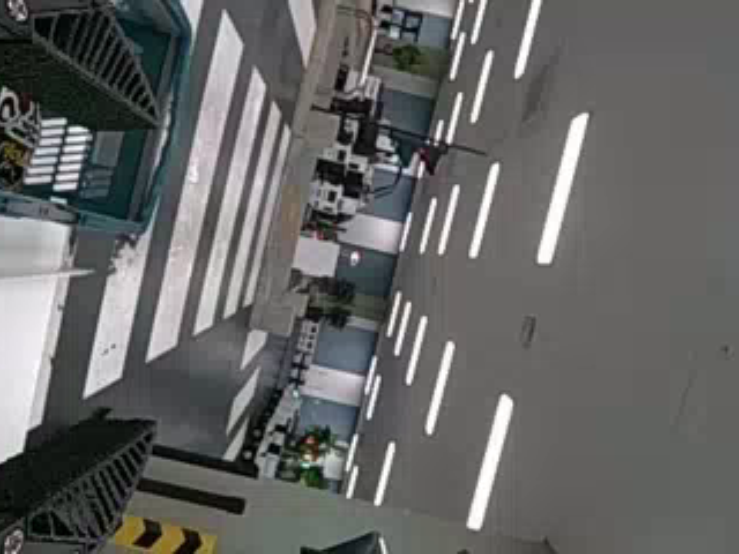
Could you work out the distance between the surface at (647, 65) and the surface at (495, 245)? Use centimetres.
About 271.5 cm

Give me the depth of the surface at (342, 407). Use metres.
About 15.453 m

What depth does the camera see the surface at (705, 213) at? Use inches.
About 97.2 in

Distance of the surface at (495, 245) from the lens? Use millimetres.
About 5878 mm

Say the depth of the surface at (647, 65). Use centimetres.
About 341.0 cm

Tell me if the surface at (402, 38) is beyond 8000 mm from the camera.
Yes

